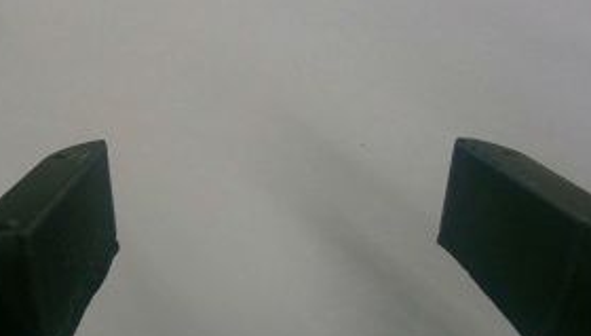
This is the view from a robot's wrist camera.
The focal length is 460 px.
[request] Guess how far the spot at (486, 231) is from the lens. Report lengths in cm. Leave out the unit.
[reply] 9
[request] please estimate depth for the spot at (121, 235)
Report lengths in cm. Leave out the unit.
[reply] 18
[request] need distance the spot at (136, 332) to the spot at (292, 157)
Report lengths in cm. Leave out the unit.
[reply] 9
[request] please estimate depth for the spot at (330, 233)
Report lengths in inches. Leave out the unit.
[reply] 6
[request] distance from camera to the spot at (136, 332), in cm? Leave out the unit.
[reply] 16
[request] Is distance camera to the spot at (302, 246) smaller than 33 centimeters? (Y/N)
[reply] Y.
